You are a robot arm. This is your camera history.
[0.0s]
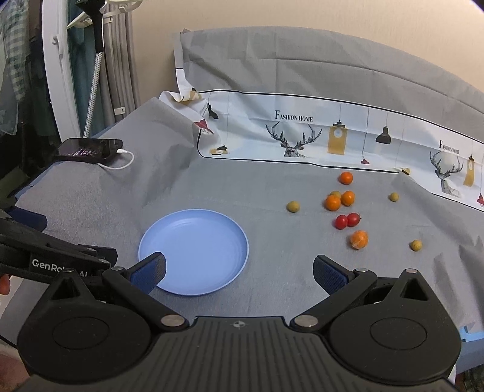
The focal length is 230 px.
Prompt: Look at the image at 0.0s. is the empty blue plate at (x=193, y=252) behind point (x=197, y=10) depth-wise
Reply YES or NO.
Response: NO.

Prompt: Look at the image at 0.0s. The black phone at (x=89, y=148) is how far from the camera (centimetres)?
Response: 37.9 cm.

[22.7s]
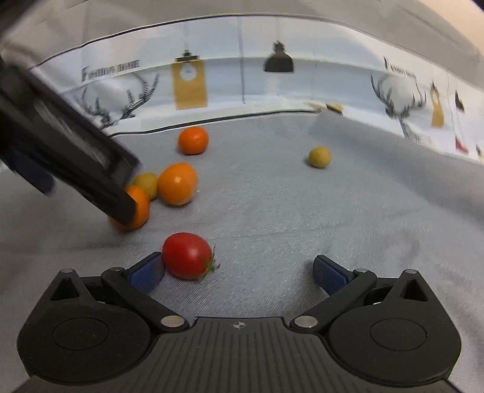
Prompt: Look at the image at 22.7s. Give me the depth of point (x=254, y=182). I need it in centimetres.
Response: 22.7 cm.

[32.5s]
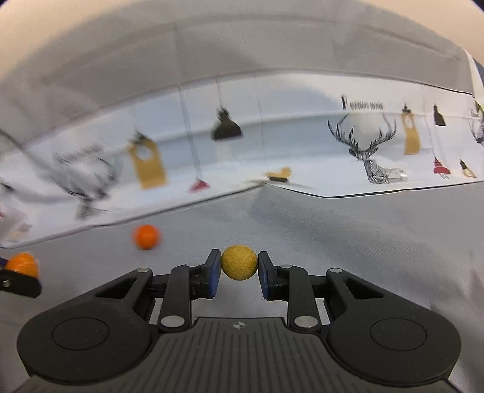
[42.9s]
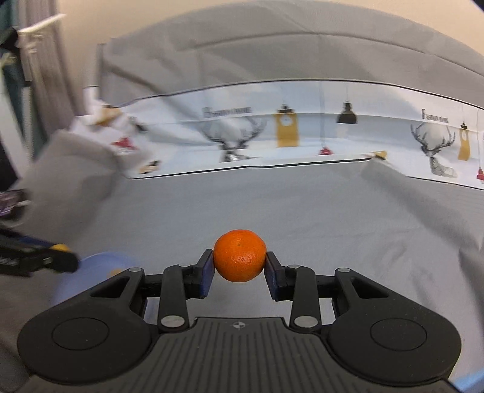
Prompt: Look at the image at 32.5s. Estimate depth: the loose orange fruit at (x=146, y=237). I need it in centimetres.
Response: 31.2 cm.

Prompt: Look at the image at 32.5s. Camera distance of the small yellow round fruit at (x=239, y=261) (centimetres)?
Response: 12.6 cm.

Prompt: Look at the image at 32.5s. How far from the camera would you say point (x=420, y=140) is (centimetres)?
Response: 44.1 cm.

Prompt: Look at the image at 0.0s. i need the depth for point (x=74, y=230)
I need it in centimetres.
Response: 29.0 cm.

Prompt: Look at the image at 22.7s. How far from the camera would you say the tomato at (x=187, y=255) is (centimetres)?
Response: 13.4 cm.

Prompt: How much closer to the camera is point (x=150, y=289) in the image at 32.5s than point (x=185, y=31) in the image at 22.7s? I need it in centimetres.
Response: 23.4 cm.

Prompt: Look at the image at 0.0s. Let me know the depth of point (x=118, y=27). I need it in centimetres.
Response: 67.8 cm.

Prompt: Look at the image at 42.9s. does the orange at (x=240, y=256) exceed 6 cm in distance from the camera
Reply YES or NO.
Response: YES.

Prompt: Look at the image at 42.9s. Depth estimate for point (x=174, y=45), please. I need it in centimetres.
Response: 50.6 cm.

